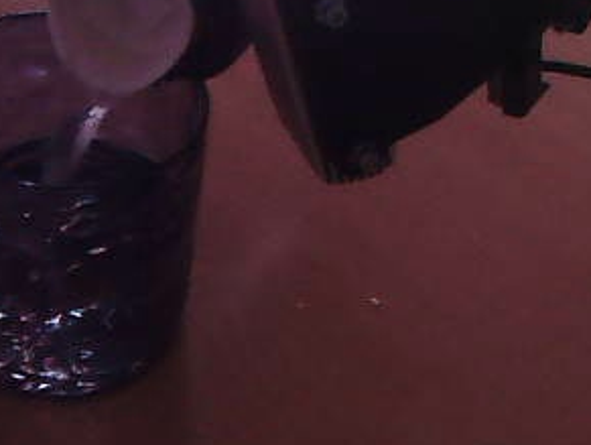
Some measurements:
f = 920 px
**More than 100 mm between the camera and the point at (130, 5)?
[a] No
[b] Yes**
b

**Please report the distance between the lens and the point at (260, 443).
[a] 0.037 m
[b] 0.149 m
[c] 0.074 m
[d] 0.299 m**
d

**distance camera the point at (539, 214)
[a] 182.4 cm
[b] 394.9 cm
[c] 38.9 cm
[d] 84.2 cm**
c

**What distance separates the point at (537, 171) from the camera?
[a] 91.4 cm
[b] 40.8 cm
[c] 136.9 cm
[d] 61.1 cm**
b

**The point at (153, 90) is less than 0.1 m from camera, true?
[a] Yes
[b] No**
b

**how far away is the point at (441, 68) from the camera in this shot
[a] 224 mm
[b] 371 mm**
a

